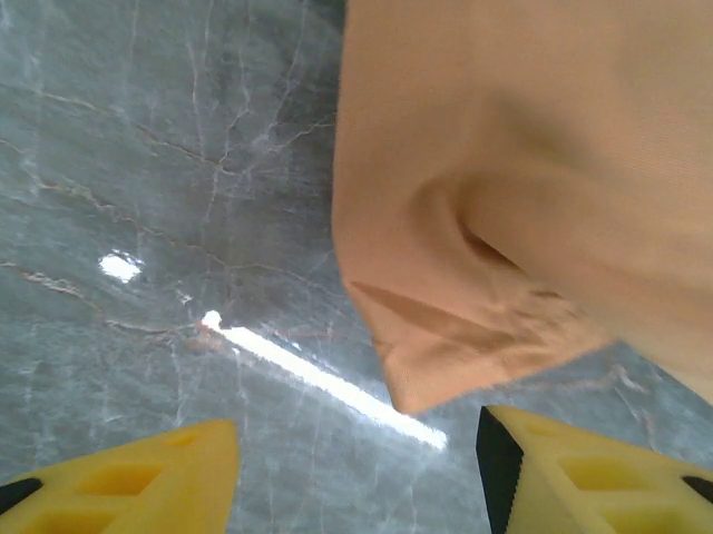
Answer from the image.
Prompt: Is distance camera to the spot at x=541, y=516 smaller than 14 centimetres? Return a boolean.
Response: true

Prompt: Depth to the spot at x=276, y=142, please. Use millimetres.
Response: 108 millimetres

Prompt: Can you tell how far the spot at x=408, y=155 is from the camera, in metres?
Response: 0.11 metres

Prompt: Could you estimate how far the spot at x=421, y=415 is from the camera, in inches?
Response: 5 inches

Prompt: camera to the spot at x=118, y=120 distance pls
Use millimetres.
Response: 105 millimetres

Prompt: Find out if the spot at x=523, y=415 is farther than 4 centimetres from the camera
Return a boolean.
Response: true

